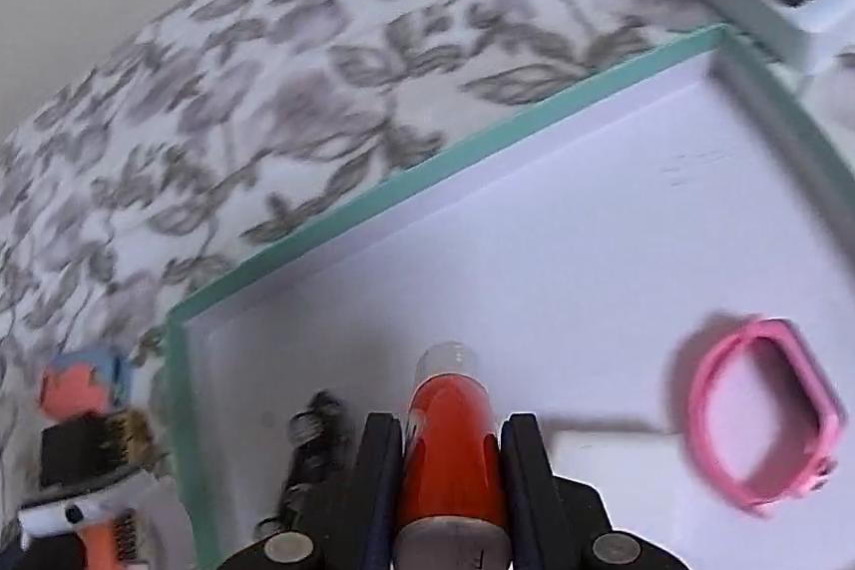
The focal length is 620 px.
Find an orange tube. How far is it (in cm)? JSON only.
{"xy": [453, 446], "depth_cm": 10.9}
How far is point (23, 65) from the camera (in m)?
0.482
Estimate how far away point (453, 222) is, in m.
0.273
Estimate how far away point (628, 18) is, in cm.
28.5
